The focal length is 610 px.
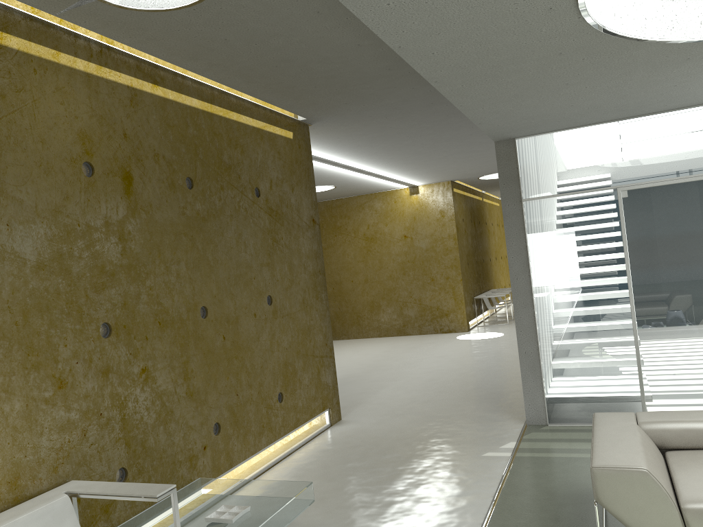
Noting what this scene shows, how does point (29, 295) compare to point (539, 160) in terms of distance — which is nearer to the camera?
point (29, 295)

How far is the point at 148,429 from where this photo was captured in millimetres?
3997

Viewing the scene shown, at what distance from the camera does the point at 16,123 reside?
10.9 ft

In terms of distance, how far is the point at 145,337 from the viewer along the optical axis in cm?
406

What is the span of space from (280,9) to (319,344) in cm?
362

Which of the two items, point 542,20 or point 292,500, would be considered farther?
point 292,500

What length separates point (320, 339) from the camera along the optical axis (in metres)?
6.49

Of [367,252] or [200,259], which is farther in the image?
[367,252]

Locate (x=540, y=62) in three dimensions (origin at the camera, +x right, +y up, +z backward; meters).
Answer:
(1.07, 1.14, -3.44)

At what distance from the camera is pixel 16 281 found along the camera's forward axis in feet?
10.6

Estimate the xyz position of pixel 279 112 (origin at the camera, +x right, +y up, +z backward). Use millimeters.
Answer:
(-727, 1512, -6110)

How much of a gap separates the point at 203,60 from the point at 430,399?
4.65 meters

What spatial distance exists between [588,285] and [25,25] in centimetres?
475

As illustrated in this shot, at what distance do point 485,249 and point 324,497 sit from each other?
491 inches

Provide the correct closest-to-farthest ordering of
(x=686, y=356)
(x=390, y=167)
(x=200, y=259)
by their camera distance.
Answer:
(x=200, y=259)
(x=686, y=356)
(x=390, y=167)

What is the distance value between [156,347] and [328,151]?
4918 mm

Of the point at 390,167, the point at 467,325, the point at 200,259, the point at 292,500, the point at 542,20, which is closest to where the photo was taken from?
the point at 542,20

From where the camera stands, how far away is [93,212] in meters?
3.75

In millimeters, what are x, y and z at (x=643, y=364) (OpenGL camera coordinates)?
(2555, -886, -5326)

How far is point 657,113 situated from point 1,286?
511cm

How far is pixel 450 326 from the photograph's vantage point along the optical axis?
43.6 feet

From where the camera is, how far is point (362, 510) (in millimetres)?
4172

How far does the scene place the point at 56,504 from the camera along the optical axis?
307cm
